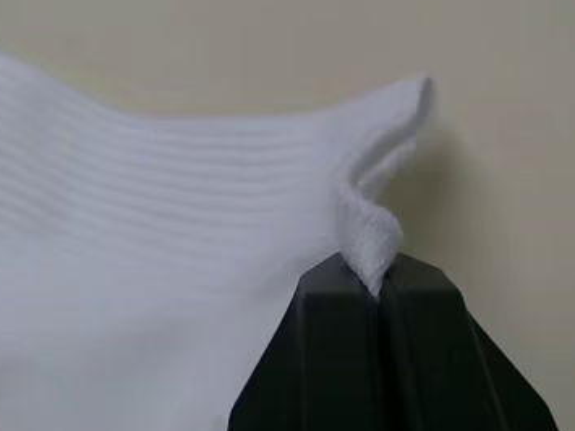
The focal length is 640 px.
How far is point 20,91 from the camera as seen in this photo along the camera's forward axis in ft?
0.472

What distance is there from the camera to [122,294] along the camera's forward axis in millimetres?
115

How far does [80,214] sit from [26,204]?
0.042 ft

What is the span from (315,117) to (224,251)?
31 mm

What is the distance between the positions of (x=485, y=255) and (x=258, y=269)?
0.140 ft

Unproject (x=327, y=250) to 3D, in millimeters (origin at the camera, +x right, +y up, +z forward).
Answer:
(6, -6, 103)

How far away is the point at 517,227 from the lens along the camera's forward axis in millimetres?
118

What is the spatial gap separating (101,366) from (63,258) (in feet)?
0.084

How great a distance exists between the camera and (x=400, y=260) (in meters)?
0.084

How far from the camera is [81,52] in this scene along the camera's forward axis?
175 mm

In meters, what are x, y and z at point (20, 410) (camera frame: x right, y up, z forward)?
(-0.046, -0.034, 0.112)

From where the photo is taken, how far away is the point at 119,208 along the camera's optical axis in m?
0.127

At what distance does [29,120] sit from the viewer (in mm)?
141

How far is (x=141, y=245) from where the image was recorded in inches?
4.75

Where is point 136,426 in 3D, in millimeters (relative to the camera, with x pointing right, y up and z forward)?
(-24, -34, 103)

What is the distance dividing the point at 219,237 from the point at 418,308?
0.177 feet

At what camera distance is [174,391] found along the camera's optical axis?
4.08 inches

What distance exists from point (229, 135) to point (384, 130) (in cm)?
3.4
